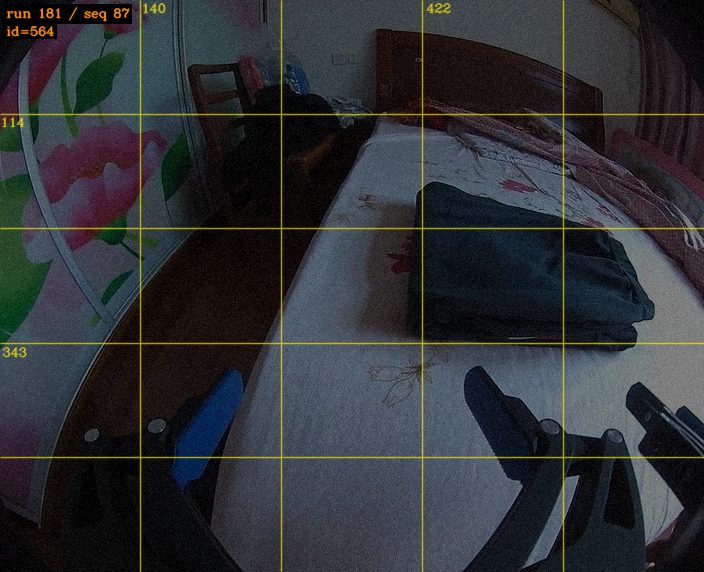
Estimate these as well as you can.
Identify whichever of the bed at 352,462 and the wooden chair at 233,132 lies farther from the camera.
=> wooden chair
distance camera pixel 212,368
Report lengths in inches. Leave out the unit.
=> 30.4
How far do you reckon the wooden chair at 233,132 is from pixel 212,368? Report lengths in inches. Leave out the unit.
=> 36.5
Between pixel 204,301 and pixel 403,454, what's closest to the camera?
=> pixel 403,454
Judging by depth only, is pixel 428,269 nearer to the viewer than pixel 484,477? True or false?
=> False.
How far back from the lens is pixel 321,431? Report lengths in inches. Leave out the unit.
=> 6.7
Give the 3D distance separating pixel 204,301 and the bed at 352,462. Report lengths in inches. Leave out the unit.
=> 40.1
